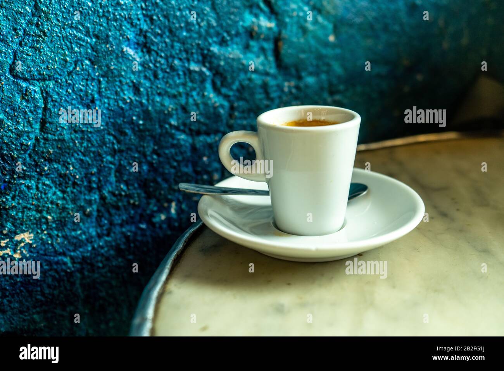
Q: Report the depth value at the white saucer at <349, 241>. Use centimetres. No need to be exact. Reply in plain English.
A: Along the camera's viewing axis, the white saucer at <349, 241> is 35 centimetres out.
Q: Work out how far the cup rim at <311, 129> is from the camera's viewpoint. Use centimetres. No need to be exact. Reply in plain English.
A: Seen from the camera, the cup rim at <311, 129> lies at a depth of 33 centimetres.
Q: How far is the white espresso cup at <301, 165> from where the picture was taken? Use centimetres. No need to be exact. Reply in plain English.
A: The depth of the white espresso cup at <301, 165> is 35 centimetres.
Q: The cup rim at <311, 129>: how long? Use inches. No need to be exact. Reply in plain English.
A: The longest side of the cup rim at <311, 129> is approximately 2 inches.
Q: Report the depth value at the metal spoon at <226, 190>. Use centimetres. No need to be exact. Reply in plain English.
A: The camera is separated from the metal spoon at <226, 190> by 39 centimetres.
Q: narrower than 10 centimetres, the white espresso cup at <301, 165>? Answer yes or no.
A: Yes
